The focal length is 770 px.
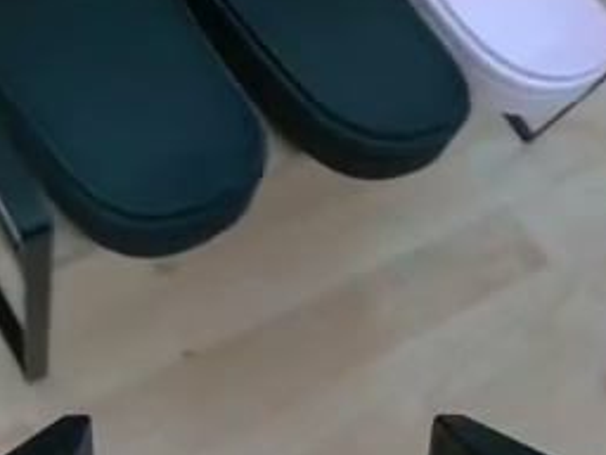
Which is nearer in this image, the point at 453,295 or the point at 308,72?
the point at 308,72

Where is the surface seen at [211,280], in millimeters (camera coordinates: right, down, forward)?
(-53, 30, 433)

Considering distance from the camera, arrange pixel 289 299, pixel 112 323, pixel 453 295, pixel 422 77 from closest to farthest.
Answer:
1. pixel 422 77
2. pixel 112 323
3. pixel 289 299
4. pixel 453 295

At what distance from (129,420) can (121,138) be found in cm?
18.7

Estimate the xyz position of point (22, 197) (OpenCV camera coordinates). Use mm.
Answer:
(-81, -9, 214)

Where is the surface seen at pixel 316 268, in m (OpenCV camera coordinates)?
(0.006, 0.025, 0.464)

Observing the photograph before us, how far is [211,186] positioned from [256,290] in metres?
0.204

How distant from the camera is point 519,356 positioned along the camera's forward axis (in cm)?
49.3

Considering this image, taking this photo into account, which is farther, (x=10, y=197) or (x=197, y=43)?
(x=197, y=43)

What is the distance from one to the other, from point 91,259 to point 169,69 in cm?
17.6

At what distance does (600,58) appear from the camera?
35.5 cm

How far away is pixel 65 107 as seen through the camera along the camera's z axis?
0.241 meters

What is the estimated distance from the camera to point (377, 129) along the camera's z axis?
0.282 m

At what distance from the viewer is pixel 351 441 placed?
42.1 cm

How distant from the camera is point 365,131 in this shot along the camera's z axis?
0.280 m

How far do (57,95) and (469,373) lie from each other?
31.8 centimetres

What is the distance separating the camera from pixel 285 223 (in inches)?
18.50

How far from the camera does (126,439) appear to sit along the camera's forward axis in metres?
0.372

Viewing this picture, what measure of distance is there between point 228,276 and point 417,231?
0.447 feet

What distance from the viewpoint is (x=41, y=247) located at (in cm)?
22.0

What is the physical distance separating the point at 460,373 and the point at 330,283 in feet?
0.312

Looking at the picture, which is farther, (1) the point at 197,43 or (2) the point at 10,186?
(1) the point at 197,43

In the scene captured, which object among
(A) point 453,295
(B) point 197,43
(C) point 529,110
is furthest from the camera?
(A) point 453,295
